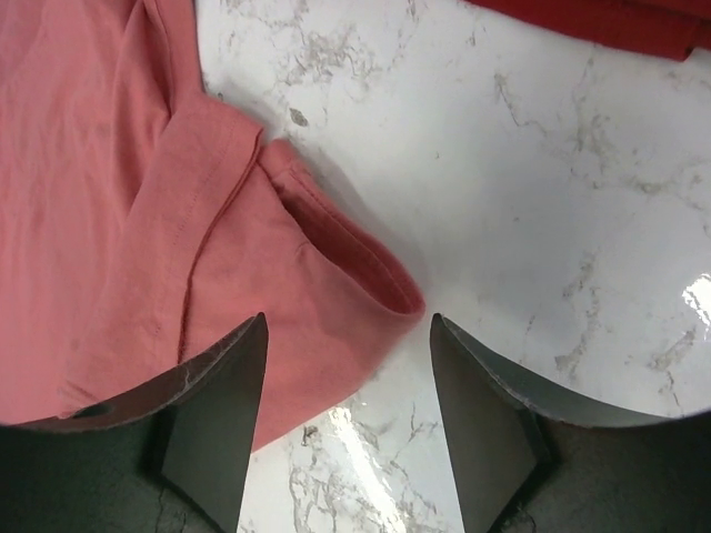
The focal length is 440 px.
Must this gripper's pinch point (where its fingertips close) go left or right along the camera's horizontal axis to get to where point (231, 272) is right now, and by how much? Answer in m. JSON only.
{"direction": "left", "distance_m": 0.056}

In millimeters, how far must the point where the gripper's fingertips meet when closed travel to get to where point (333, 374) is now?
42

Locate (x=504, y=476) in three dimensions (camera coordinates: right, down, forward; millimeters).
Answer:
(28, 38, 78)

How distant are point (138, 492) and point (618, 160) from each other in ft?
0.497

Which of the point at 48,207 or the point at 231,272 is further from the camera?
the point at 48,207

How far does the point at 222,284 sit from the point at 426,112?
123 millimetres

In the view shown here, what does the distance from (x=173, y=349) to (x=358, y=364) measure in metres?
0.113

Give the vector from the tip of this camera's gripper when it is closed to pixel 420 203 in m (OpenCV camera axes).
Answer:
(0.028, -0.046, 0.023)

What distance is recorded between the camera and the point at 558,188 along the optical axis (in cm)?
14.5

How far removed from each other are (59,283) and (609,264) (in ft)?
1.204

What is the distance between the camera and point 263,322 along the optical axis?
14.6 cm

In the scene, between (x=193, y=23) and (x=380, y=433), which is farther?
(x=193, y=23)

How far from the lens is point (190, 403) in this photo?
0.263 ft

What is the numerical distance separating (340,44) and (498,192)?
9.6 cm

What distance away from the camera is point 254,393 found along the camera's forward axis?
5.10 inches

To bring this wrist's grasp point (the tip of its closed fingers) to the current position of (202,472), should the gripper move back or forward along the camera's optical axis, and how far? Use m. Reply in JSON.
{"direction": "back", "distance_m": 0.063}

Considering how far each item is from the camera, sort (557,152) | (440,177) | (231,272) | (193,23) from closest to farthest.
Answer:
(557,152), (440,177), (231,272), (193,23)

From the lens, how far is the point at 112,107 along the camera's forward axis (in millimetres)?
257

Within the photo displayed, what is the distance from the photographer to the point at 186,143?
0.720 feet

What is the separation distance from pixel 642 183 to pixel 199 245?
7.32 inches

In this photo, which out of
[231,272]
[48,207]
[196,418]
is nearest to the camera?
[196,418]

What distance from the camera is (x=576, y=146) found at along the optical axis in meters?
0.142

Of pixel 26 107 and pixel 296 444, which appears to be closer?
pixel 296 444

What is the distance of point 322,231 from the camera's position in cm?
19.0

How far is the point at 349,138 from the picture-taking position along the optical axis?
18.8cm

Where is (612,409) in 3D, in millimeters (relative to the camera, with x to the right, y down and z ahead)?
(44, 24, 73)

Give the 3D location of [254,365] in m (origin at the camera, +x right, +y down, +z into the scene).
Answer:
(-0.029, 0.029, 0.130)
